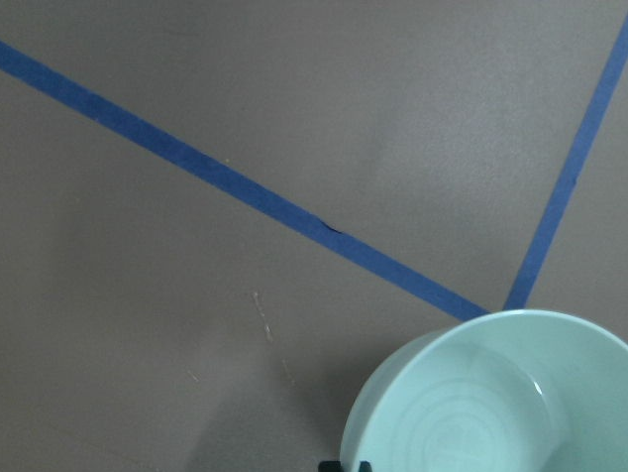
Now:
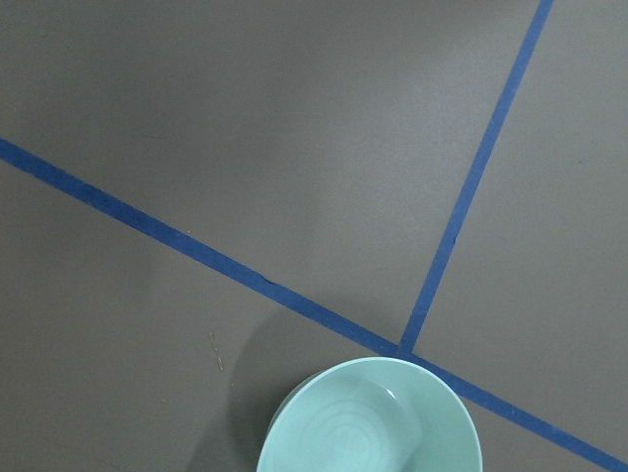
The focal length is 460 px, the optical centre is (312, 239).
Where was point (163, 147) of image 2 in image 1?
[194, 46]
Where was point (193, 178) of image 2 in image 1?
[233, 90]
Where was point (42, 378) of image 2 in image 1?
[40, 346]
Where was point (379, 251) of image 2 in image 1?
[477, 192]
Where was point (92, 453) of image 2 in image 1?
[106, 443]
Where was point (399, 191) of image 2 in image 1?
[504, 113]
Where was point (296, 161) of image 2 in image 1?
[368, 68]
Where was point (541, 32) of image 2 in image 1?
out of view
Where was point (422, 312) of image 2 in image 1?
[531, 274]
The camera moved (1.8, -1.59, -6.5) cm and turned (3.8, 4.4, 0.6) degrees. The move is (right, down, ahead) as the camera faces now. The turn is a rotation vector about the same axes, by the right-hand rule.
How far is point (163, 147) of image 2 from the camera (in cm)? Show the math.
In image 1: (194, 46)
Lens distortion: small
Corrected for the turn = (194, 46) rotated by (-3.8, -4.4, -0.6) degrees = (157, 78)
Parallax in y = 78 - 147 = -69 px
Pixels from centre = 78 - 239 = -161 px
Depth = (focal length * move down - pixels from centre * move ahead) / parallax = (460 * (-1.59) - (-161) * (-6.5)) / (-69) = (-731.4 - 1046.5) / (-69) = -1777.9 / (-69) = 25.8 cm
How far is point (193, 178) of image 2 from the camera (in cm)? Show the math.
In image 1: (233, 90)
Lens distortion: small
Corrected for the turn = (233, 90) rotated by (-3.8, -4.4, -0.6) degrees = (197, 122)
Parallax in y = 122 - 178 = -56 px
Pixels from centre = 122 - 239 = -117 px
Depth = (focal length * move down - pixels from centre * move ahead) / parallax = (460 * (-1.59) - (-117) * (-6.5)) / (-56) = (-731.4 - 760.5) / (-56) = -1491.9 / (-56) = 26.6 cm
